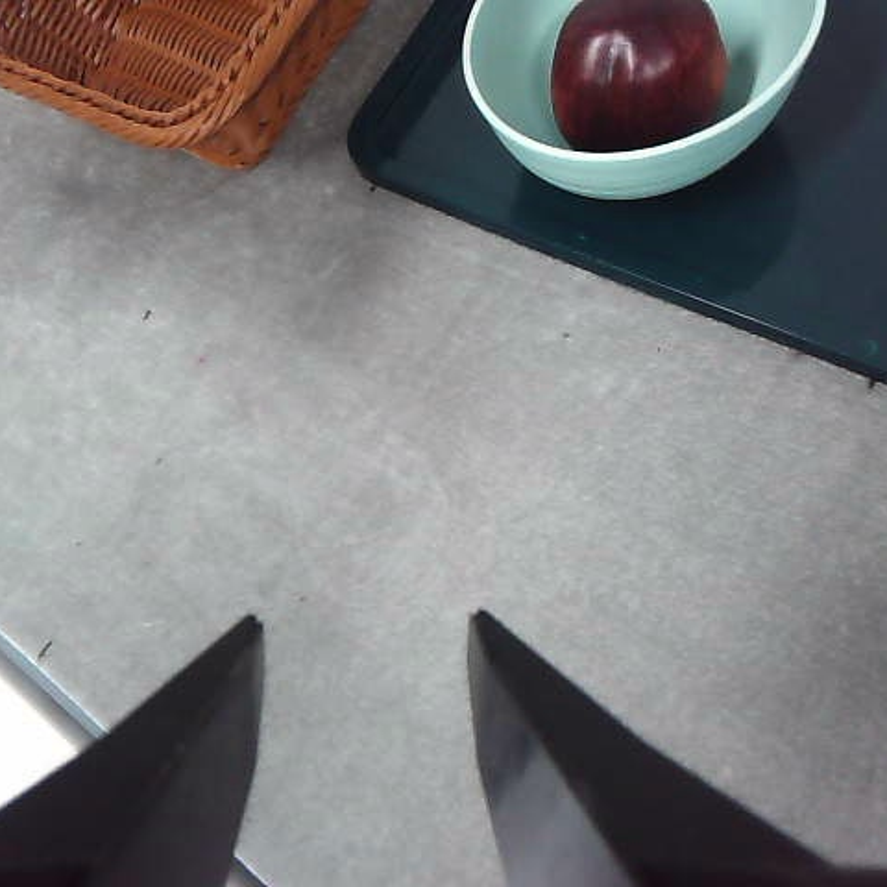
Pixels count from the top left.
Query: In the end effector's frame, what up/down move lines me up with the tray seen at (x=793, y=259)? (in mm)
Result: Up by 24 mm.
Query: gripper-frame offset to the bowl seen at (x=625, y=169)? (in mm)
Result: Right by 87 mm, up by 56 mm and forward by 188 mm.
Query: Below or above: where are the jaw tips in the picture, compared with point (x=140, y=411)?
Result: Below.
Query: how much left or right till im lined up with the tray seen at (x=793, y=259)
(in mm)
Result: Right by 154 mm.
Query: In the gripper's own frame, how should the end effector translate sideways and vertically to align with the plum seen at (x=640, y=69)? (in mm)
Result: Right by 95 mm and up by 87 mm.
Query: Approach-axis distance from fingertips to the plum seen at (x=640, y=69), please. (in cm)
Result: 21 cm.
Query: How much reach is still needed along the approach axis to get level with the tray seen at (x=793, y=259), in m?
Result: 0.20 m.
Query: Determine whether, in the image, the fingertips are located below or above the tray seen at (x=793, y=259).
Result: Below.
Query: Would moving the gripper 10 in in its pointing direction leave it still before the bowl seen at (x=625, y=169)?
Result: No.
